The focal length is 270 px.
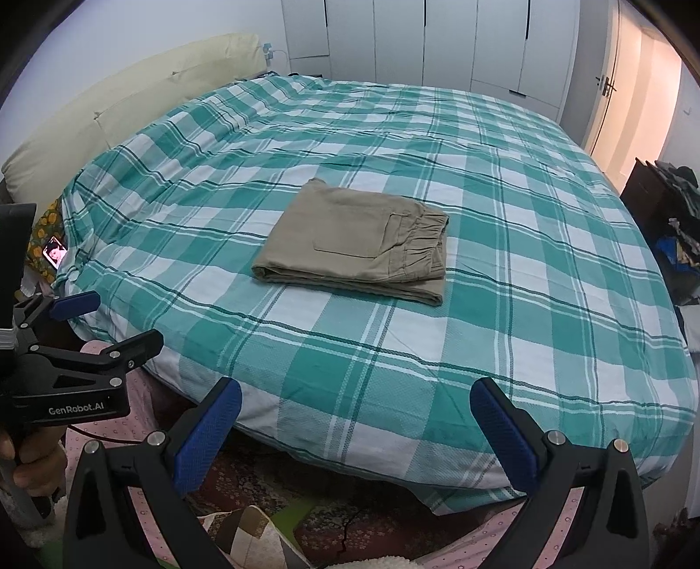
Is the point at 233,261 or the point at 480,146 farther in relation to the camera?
the point at 480,146

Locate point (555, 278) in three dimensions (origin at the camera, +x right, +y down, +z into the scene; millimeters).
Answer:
(367, -18, 385)

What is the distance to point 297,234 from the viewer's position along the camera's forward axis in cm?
45.2

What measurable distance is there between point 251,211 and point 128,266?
1.047 ft

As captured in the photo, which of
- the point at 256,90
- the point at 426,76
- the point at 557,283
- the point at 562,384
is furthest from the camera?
the point at 426,76

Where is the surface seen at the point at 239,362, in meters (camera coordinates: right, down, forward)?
(-0.140, 0.096, 0.313)

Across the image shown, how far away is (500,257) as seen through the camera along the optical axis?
42.3cm

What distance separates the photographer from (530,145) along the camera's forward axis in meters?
0.74

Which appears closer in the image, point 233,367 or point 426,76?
point 233,367

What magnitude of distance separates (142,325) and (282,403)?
0.29 m

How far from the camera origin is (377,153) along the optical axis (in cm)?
66.6

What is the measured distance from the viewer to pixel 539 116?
3.570 feet

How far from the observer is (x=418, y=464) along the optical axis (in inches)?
9.97

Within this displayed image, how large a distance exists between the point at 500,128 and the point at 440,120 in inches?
10.05

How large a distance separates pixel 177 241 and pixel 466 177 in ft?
2.27

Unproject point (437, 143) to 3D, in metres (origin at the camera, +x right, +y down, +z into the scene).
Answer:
(0.258, -0.423, 0.703)

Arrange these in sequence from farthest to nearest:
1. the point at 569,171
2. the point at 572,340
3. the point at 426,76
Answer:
the point at 426,76
the point at 569,171
the point at 572,340

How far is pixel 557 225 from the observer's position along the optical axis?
0.47 m

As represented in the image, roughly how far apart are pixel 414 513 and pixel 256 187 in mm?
913

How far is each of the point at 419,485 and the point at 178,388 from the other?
1.243ft

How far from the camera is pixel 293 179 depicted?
61.2 cm

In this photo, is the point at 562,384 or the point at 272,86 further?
the point at 272,86

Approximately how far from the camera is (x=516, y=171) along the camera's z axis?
608 millimetres
